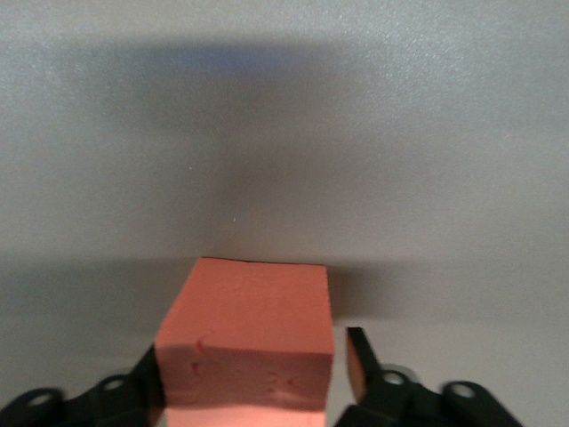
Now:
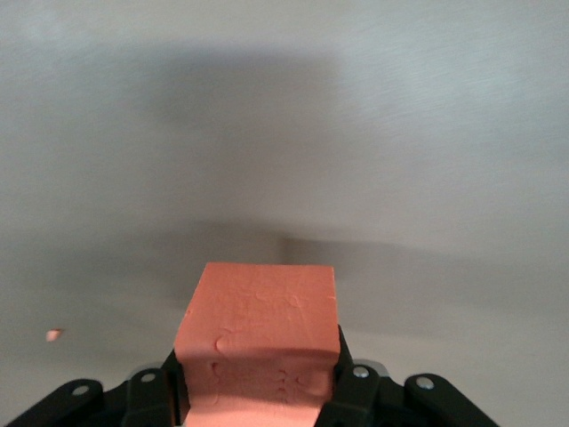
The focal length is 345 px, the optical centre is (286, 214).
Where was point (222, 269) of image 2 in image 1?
moved
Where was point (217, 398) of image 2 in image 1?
moved
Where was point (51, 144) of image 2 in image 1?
out of view
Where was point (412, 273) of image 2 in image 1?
[69, 265]
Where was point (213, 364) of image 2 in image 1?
moved
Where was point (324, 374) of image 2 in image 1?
moved
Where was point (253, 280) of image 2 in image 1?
moved
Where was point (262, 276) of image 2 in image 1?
moved
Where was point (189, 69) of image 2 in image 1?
out of view
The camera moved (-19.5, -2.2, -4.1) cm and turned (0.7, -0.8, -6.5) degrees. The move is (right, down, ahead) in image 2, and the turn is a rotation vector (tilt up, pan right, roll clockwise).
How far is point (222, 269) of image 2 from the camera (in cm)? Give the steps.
Match in image 1: it moved, so can't triangulate
Depth ≈ 17.5 cm
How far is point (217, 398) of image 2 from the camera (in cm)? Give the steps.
Match in image 1: it moved, so can't triangulate
Depth ≈ 13.4 cm
